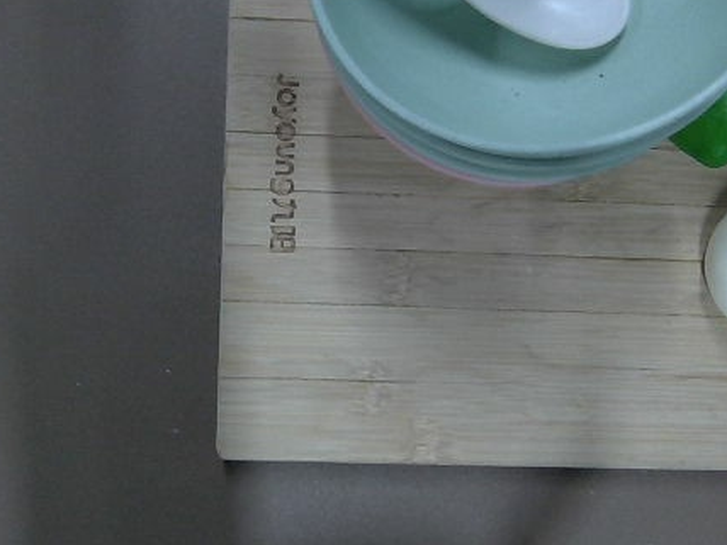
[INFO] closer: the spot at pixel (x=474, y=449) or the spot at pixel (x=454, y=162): The spot at pixel (x=454, y=162)
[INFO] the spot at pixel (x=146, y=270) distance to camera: 32.9 cm
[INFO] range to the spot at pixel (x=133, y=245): 32.9 cm
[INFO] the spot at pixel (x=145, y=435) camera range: 33.3 cm
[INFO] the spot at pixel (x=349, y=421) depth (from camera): 32.2 cm
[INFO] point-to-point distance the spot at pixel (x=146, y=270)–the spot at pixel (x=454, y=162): 15.4 cm
